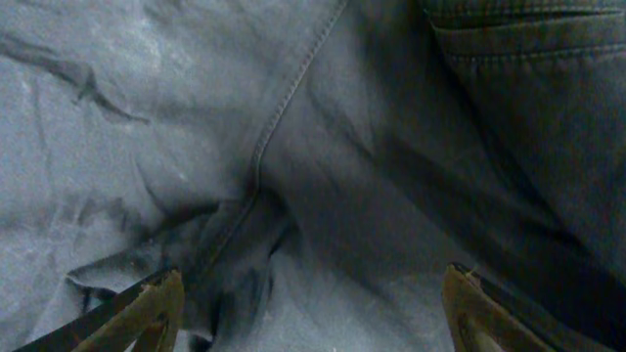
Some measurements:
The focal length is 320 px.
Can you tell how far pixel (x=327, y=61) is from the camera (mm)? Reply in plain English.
Roughly 156 mm from the viewpoint.
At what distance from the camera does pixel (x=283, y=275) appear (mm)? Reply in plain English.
About 147 mm.
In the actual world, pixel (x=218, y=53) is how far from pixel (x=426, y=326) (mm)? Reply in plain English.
roughly 165 mm
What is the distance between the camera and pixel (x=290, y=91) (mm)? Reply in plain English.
I'd say 153 mm.
